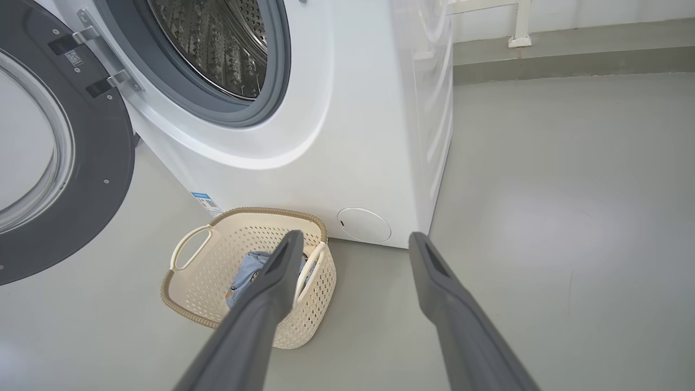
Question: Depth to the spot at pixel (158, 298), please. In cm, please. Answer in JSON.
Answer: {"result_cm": 62.5}

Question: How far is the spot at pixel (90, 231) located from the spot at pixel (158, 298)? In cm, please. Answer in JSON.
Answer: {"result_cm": 22.7}

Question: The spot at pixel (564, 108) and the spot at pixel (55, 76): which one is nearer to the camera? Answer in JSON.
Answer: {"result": "spot at pixel (55, 76)"}

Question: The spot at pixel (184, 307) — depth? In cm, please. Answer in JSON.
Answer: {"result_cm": 45.9}

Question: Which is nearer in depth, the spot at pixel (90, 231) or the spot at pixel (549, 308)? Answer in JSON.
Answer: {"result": "spot at pixel (549, 308)"}

